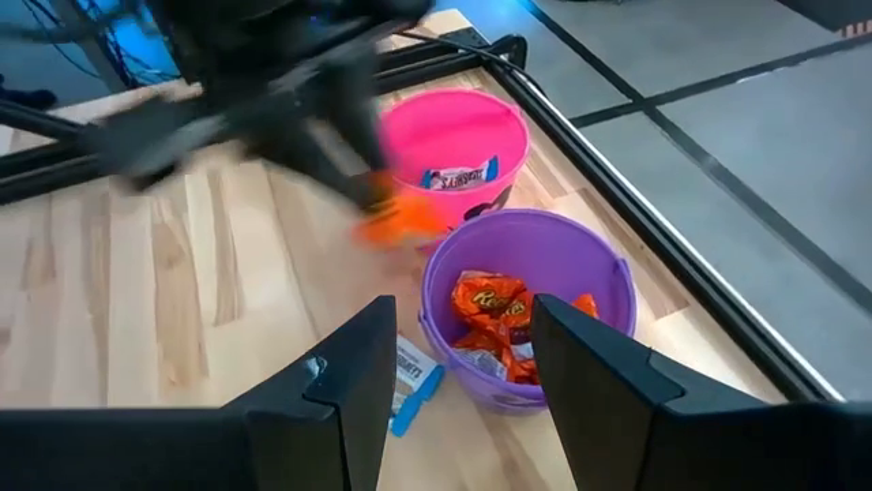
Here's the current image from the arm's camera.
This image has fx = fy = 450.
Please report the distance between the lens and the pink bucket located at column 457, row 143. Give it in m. 0.490 meters
